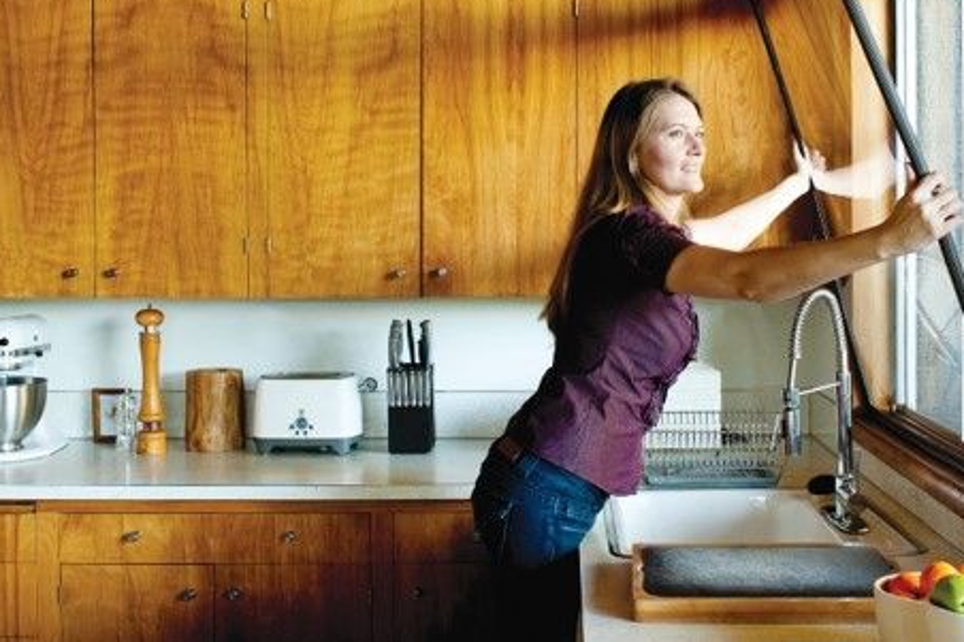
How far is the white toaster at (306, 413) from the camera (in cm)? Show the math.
Opposite edges: (249, 413), (363, 413)
Physical span ≈ 30.0 cm
Apparent span = 363 − 249 = 114 px
Focal length ≈ 1260 px
Distance from the camera = focal length × physical span / apparent span = 1260 × 30.0 / 114 = 331.6 cm
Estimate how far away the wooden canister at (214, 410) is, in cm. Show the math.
Opposite edges: (214, 367), (214, 453)
Physical span ≈ 23.4 cm
Apparent span = 453 − 367 = 86 px
Distance from the camera = focal length × physical span / apparent span = 1260 × 23.4 / 86 = 342.8 cm
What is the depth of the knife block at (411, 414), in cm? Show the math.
Opposite edges: (410, 365), (411, 454)
Physical span ≈ 24.0 cm
Apparent span = √((411 − 410)² + (454 − 365)²) = 89 px
Distance from the camera = focal length × physical span / apparent span = 1260 × 24.0 / 89 = 339.8 cm
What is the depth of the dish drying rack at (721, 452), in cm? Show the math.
Opposite edges: (645, 450), (782, 446)
Physical span ≈ 31.8 cm
Apparent span = √((782 − 645)² + (450 − 446)²) = 137 px
Distance from the camera = focal length × physical span / apparent span = 1260 × 31.8 / 137 = 292.5 cm
